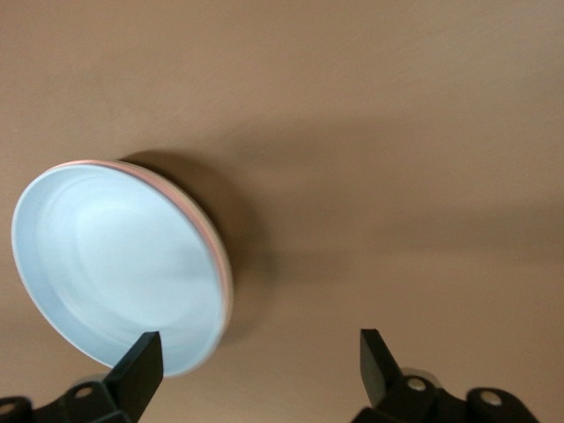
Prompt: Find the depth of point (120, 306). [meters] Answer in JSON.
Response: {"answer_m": 0.317}

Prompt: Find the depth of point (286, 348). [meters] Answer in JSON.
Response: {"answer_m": 0.319}

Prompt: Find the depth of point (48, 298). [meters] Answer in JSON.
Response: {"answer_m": 0.306}

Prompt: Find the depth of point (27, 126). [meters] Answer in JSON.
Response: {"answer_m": 0.313}

